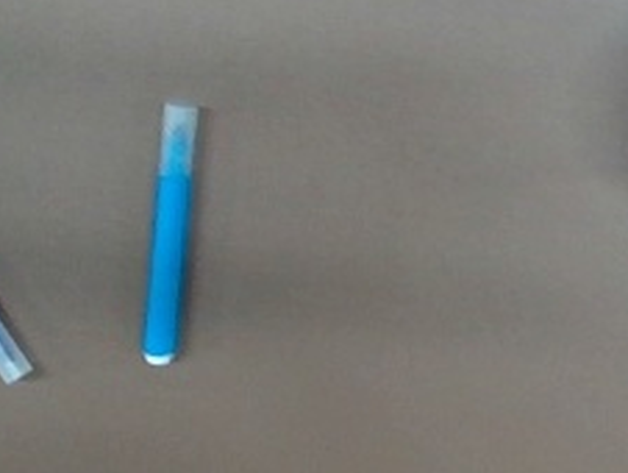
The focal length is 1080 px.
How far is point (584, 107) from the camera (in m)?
0.503
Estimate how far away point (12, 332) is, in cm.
55.5
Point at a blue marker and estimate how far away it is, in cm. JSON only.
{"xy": [168, 235], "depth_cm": 52.4}
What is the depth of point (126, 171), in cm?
52.6
